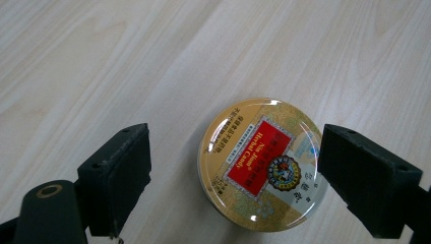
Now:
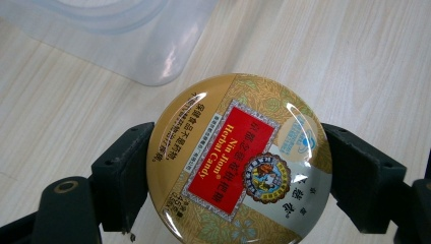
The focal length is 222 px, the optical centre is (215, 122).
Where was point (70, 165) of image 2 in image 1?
[28, 42]
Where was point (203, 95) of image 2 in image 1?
moved
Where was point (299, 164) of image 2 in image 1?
moved
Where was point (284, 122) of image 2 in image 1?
moved
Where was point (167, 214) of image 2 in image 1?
moved
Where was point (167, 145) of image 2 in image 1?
moved
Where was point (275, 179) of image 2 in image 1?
moved
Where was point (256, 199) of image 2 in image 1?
moved
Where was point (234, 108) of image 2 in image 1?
moved
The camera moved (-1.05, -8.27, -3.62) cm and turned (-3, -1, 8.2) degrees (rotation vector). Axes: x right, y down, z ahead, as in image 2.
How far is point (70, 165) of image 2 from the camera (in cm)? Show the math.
Same point in image 1: (28, 42)
Lens distortion: small
Corrected for the turn = (28, 42) rotated by (3, 1, -8.2) degrees = (21, 58)
Shift in y = 58 − 165 = -107 px
Pixels from centre = 58 − 122 = -64 px
Depth = (focal length × move down − pixels from centre × move ahead) / shift = (222 × (-8.27) − (-64) × (-3.62)) / (-107) = (-1835.94 − 231.68) / (-107) = -2067.62 / (-107) = 19.3 cm
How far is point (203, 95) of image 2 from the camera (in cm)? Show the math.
Same point in image 1: it moved, so can't triangulate
Estimated depth ≈ 8.1 cm
